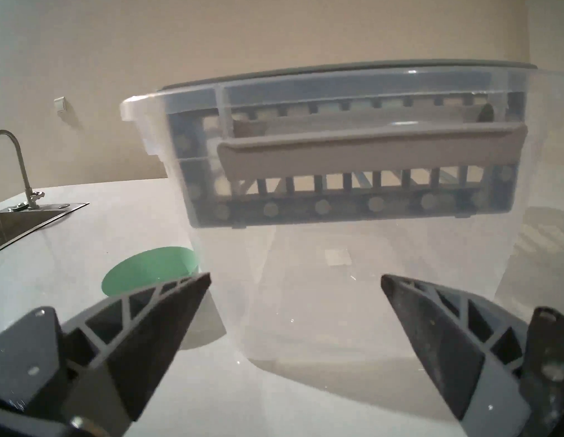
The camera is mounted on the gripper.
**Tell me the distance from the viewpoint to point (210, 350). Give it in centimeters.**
~26.6 centimeters

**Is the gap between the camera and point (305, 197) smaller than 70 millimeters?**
Nope

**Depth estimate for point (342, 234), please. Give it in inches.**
~6.9 inches

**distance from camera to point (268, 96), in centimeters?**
~12.6 centimeters

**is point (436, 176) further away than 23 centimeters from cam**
Nope

